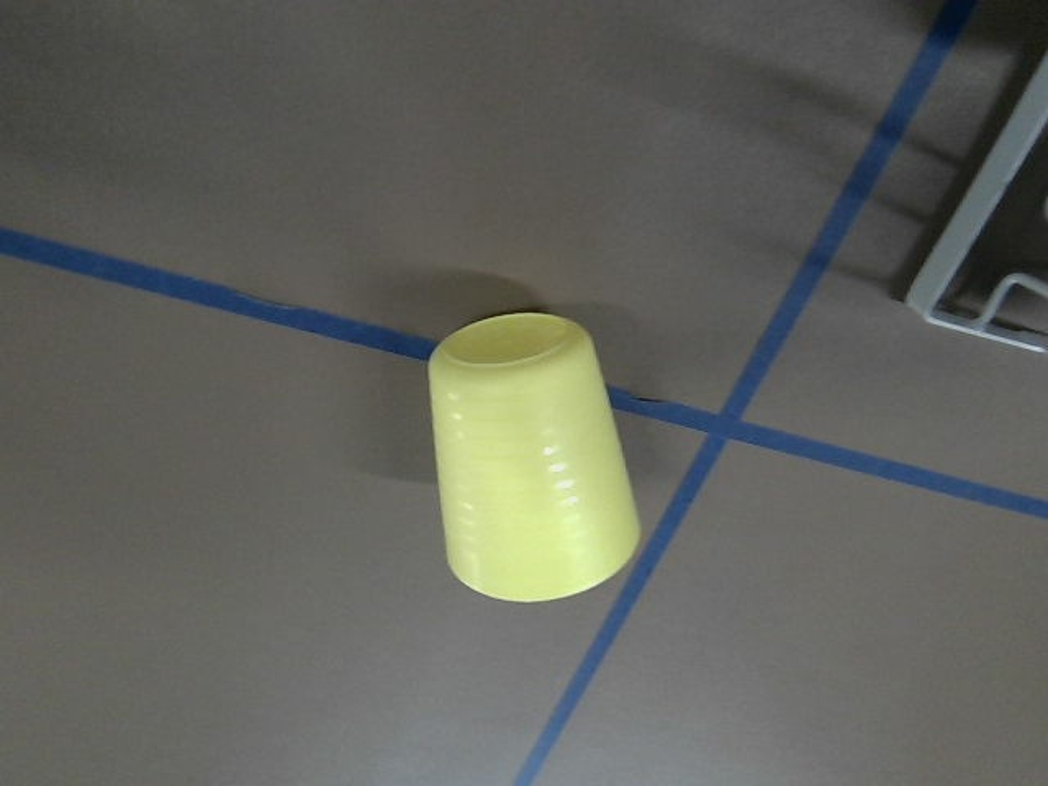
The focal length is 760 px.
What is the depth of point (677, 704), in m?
0.42
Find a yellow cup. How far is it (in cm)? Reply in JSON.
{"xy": [536, 498], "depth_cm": 24.6}
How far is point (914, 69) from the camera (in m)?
0.25
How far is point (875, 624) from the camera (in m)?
0.40
